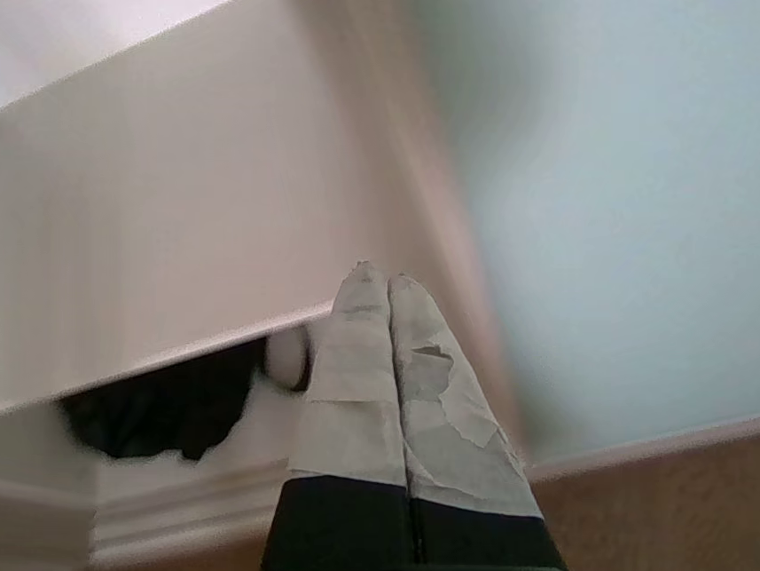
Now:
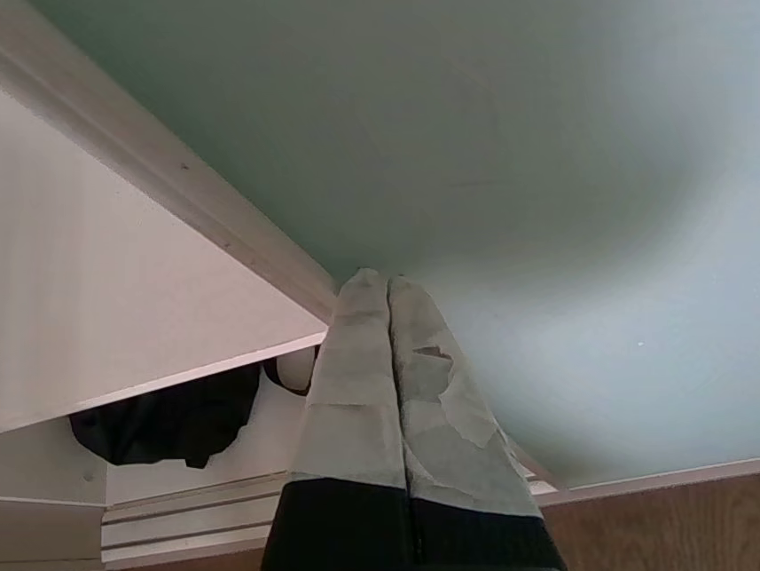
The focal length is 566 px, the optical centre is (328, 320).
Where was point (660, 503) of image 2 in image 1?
[608, 480]
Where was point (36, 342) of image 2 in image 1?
[86, 315]
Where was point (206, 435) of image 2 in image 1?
[202, 429]
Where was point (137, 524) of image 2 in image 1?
[130, 518]
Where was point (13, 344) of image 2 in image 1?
[63, 317]
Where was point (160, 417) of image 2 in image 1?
[160, 413]
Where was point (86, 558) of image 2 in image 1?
[79, 552]
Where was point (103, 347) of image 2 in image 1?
[151, 316]
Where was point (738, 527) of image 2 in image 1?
[672, 497]
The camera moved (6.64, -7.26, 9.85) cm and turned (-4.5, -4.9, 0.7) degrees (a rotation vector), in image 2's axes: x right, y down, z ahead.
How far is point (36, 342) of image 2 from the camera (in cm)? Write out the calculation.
Same point in image 1: (86, 315)
Lens distortion: small
With the camera's turn undone = (86, 315) rotated by (4.5, 4.9, -0.7) degrees = (140, 274)
Disparity in x = 140 - 36 = 104 px
Pixels from centre = 140 - 328 = -188 px
Depth = (focal length * move right - pixels from centre * move ahead) / disparity = (566 * 6.64 - (-188) * 9.85) / 104 = (3758.24 - (-1851.8)) / 104 = 5610.04 / 104 = 53.9 cm
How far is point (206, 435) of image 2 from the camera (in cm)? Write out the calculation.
Same point in image 1: (202, 429)
Lens distortion: small
With the camera's turn undone = (202, 429) rotated by (4.5, 4.9, -0.7) degrees = (254, 383)
Disparity in y = 383 - 435 = -52 px
Pixels from centre = 383 - 320 = 63 px
Depth = (focal length * move down - pixels from centre * move ahead) / disparity = (566 * (-7.26) - 63 * 9.85) / (-52) = (-4109.16 - 620.55) / (-52) = -4729.71 / (-52) = 91.0 cm
